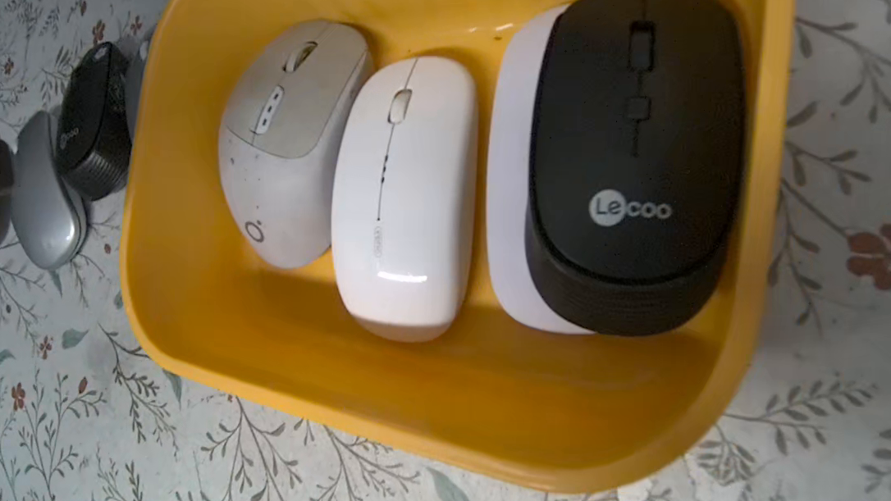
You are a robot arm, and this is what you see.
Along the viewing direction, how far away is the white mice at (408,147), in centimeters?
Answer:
21.5 cm
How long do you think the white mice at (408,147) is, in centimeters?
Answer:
10.9 cm
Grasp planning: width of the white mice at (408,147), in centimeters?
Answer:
5.8 cm
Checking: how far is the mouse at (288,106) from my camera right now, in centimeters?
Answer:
23.9 cm
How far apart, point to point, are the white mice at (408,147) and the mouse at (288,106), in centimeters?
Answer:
6.2 cm
